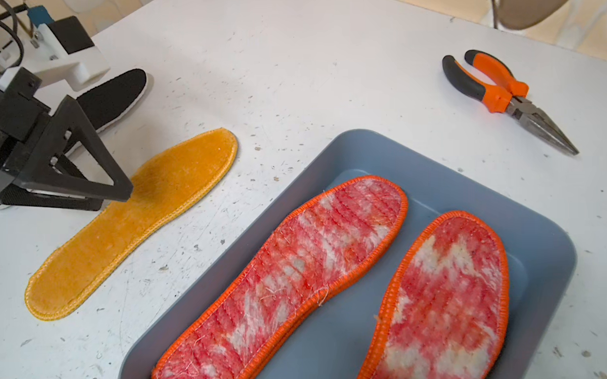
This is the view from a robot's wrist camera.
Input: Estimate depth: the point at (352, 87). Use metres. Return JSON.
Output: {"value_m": 0.412}
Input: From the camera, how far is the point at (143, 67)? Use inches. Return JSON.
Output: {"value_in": 17.7}
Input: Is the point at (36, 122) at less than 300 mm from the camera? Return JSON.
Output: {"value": true}
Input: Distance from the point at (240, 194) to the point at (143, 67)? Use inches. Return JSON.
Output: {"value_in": 10.4}
